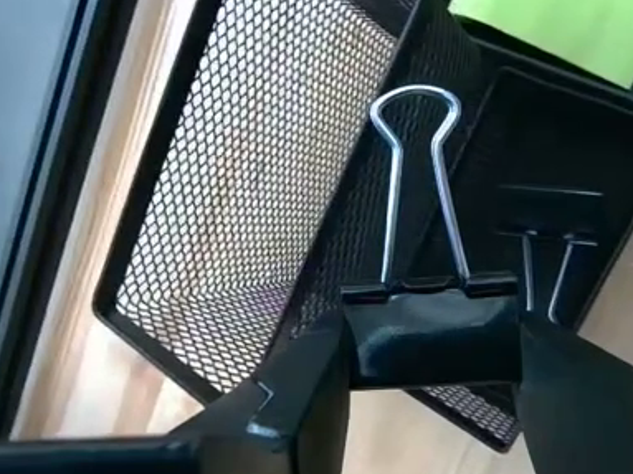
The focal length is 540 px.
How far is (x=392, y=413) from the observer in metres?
0.206

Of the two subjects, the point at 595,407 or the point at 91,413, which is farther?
the point at 91,413

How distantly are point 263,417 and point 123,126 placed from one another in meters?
0.250

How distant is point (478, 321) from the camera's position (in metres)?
0.091

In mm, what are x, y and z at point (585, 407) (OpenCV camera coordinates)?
(36, 23, 67)

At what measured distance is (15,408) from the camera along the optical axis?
0.329 m

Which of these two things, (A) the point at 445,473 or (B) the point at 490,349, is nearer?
(B) the point at 490,349

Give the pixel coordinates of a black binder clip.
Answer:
(417, 301)

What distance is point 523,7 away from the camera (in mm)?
180

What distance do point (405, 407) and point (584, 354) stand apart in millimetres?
135

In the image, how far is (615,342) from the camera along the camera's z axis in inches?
6.42

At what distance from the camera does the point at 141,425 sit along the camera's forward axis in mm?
280

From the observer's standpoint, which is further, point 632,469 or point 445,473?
point 445,473

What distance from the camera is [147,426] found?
278 mm

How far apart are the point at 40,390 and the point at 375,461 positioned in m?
0.209

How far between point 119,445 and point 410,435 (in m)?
0.183

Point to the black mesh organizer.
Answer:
(276, 192)

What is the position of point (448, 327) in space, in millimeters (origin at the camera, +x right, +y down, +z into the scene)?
(23, 16, 91)

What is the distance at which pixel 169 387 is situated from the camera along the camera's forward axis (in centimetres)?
27.0
